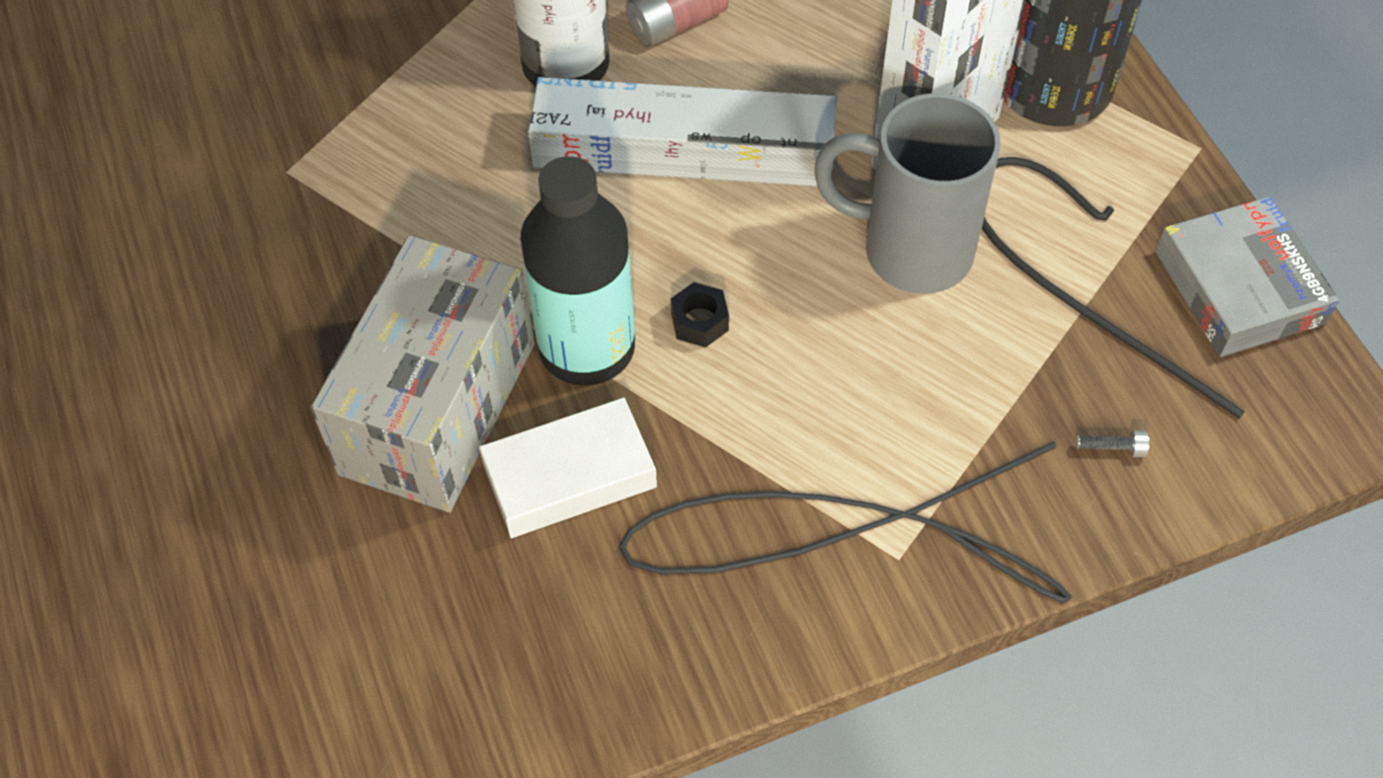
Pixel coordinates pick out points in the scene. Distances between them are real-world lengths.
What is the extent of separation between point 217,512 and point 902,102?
1.517 feet

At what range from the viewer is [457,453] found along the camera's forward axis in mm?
904

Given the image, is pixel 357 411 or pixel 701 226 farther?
pixel 701 226

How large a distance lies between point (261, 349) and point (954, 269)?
0.416m

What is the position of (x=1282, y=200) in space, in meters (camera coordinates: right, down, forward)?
(0.769, -0.245, 2.141)

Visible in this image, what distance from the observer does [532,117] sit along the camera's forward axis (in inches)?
40.31

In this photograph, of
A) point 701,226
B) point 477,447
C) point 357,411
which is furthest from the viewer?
point 701,226

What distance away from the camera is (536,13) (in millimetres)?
1021

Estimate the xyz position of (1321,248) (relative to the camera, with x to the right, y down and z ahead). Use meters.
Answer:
(0.804, -0.180, 2.100)

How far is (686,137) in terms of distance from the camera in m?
1.015

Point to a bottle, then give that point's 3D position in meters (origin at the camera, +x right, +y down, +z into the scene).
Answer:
(578, 275), at (-0.060, -0.060, 0.871)

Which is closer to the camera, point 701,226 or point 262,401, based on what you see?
point 262,401

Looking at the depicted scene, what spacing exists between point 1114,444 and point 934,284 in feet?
0.477

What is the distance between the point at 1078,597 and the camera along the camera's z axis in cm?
89.2

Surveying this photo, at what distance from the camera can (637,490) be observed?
0.923 metres

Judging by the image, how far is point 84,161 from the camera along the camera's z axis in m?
1.057

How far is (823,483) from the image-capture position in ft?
3.051

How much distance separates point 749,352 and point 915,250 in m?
0.114
